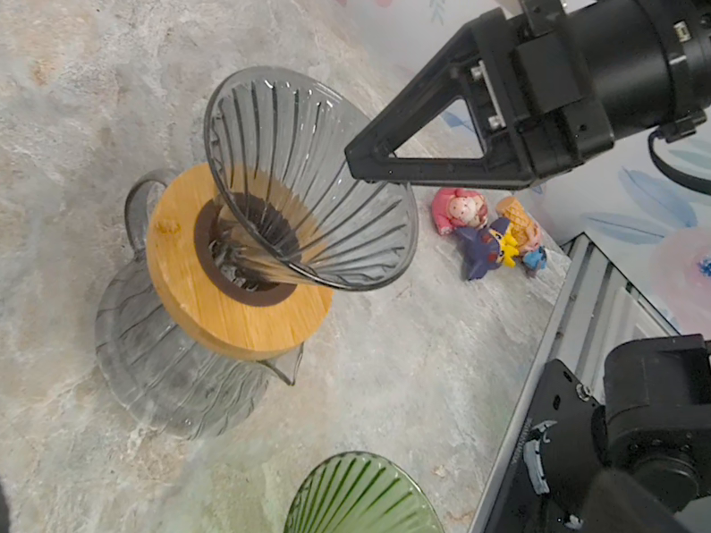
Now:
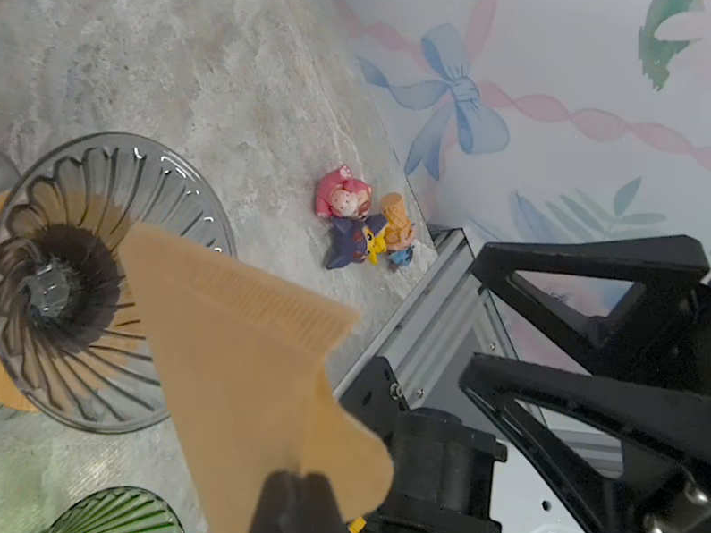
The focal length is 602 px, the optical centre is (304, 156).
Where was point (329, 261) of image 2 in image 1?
[467, 272]
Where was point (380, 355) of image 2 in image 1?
[553, 359]
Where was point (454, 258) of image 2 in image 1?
[588, 261]
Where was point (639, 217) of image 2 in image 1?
out of view
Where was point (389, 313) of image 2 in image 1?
[544, 319]
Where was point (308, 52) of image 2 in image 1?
[384, 99]
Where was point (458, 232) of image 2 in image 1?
[582, 237]
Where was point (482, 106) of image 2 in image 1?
hidden
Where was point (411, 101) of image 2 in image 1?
hidden
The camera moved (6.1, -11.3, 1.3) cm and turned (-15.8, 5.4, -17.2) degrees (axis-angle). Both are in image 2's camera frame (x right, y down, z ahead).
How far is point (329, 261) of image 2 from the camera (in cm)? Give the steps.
Match in image 1: (467, 272)
Lens distortion: small, but non-square pixels can throw off triangulation
Depth by eye ≈ 56.2 cm
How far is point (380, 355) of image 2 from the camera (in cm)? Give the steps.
Match in image 1: (553, 359)
Lens distortion: small, but non-square pixels can throw off triangulation
Depth by eye ≈ 58.2 cm
